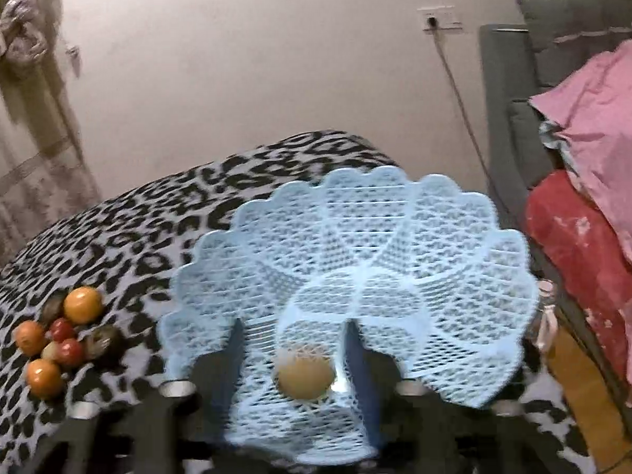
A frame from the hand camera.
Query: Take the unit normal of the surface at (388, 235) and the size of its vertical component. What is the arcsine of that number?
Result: roughly 48°
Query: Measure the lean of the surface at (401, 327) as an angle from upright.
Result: roughly 87°
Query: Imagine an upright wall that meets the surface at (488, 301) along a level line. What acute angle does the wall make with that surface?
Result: roughly 38°
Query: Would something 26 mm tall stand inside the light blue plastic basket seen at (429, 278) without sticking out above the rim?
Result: yes
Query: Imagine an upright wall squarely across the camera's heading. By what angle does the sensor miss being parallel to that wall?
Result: roughly 36°
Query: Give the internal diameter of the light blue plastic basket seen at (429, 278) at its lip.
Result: roughly 203 mm
